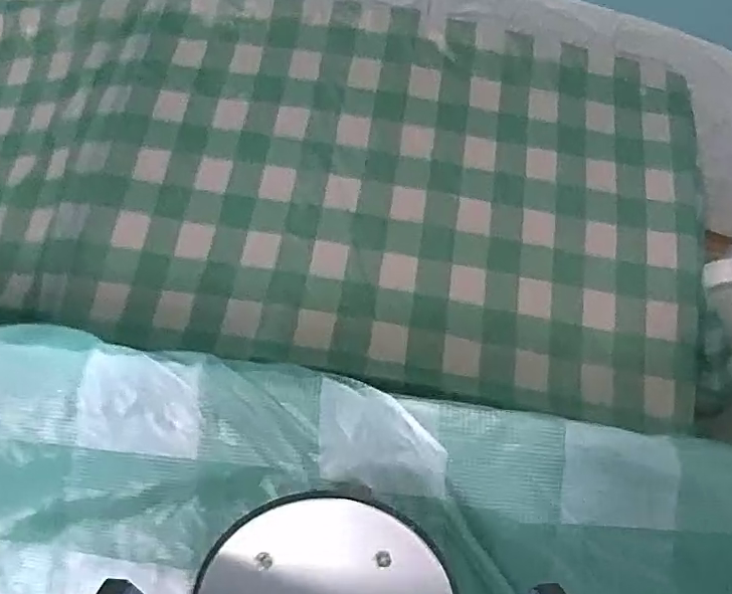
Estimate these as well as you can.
- Which object has the greater depth, the spot at (209, 434) or the spot at (562, 38)? Tell me briefly.
- The spot at (562, 38), I'd say.
- Estimate how far the spot at (347, 233) lies from the spot at (118, 201) in the physical scene. Tell me briefly.
- About 0.213 meters.
- What's the 3D distance the spot at (46, 135) to the spot at (23, 301)? Tell me briefly.
- My estimate is 0.193 meters.
